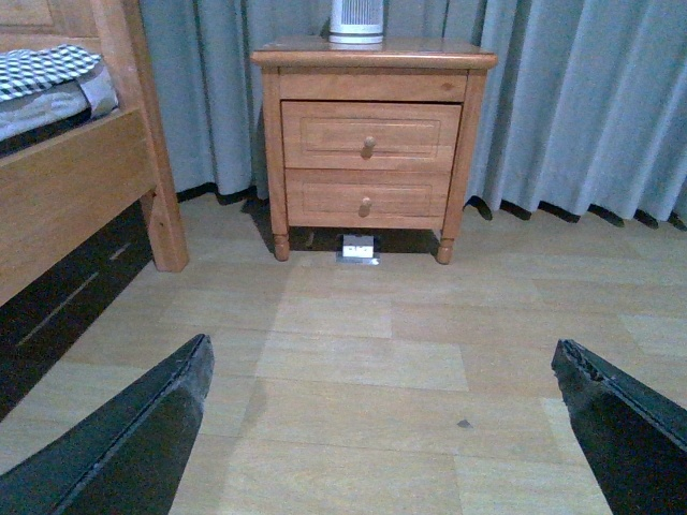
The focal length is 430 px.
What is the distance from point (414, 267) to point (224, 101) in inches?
26.62

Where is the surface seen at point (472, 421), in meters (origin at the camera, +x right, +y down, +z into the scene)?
(0.212, 0.257, 0.696)

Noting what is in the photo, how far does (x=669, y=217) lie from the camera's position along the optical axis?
1.353m

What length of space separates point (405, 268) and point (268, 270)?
34.3 cm

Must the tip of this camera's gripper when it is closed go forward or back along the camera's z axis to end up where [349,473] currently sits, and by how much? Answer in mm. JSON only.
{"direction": "forward", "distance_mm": 517}

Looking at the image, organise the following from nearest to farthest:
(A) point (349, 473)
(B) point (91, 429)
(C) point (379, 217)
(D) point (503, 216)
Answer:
(B) point (91, 429) < (A) point (349, 473) < (C) point (379, 217) < (D) point (503, 216)

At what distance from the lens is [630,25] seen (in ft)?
3.354

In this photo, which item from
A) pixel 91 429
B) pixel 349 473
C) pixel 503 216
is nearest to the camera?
pixel 91 429

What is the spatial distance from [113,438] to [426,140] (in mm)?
915

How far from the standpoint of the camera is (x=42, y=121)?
64.9cm

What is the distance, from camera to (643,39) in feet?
3.368

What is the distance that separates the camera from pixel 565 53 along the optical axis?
3.439 ft

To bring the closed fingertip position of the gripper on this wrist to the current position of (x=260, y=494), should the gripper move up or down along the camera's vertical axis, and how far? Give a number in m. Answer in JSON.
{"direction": "down", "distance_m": 0.297}

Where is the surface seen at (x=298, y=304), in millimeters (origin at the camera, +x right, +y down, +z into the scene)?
(-99, 91, 963)

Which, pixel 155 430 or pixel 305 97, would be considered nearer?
pixel 155 430

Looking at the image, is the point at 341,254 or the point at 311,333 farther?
the point at 341,254

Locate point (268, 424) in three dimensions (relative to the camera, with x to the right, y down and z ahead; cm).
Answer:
(-11.9, 25.8, 68.5)

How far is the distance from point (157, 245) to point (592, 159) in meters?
1.172

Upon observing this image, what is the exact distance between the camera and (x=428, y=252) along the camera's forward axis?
1155 millimetres

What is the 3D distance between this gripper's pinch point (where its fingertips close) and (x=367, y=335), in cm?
78.8

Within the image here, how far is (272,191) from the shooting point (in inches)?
38.66

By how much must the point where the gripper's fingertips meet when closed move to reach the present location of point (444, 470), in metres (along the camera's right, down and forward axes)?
(0.140, 0.280, 0.519)

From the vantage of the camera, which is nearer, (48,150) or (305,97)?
(48,150)

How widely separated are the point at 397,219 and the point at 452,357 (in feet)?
1.143

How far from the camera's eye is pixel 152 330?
0.878 metres

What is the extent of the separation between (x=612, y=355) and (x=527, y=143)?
0.637 metres

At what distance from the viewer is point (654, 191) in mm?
1251
